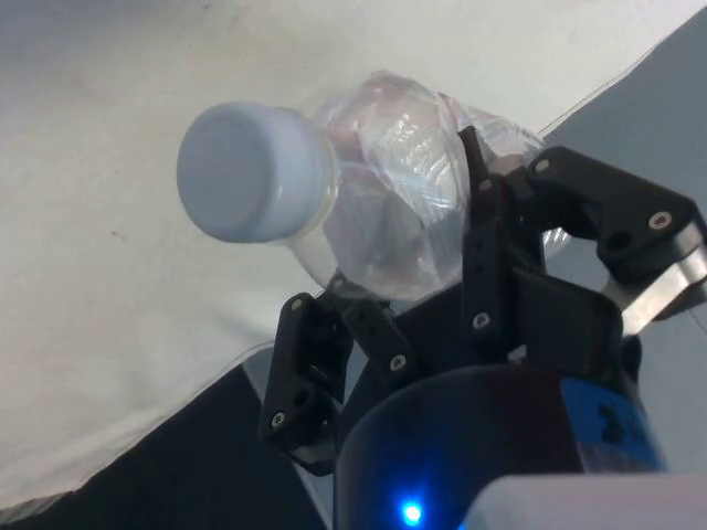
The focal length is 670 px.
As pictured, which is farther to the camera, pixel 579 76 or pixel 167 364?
pixel 167 364

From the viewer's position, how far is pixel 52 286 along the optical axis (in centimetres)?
40.8

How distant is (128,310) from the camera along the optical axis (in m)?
0.494

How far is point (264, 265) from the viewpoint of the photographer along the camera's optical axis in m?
0.556

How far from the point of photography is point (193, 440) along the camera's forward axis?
1.255 meters

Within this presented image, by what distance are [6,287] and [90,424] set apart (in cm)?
33.0

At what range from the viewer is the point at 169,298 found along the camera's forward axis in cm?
51.4

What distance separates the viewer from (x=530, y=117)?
1.925ft

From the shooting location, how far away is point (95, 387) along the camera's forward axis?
23.38 inches

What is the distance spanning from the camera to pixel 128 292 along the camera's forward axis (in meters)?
0.467

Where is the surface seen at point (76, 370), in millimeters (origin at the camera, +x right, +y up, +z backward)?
(-221, -74, -538)

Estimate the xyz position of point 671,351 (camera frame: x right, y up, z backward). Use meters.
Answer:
(0.436, -0.103, -0.935)

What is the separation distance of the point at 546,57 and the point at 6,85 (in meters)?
0.373

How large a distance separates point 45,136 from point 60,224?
0.242ft

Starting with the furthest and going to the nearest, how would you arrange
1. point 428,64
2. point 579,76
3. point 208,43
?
point 579,76
point 428,64
point 208,43

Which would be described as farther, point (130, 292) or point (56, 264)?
point (130, 292)

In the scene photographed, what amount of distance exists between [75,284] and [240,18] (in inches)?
8.30

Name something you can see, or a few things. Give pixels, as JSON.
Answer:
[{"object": "cap", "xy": [253, 171]}]
